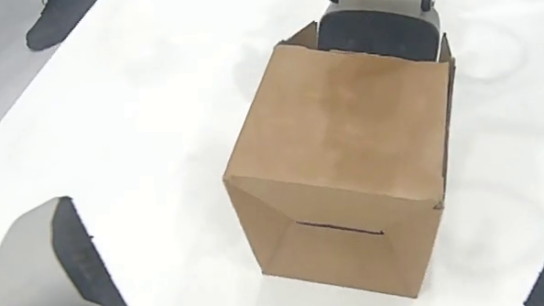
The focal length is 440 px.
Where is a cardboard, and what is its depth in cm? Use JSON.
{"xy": [336, 176], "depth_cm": 16.1}
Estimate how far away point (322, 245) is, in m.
0.192
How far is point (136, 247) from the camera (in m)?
0.238
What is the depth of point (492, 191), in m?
0.251
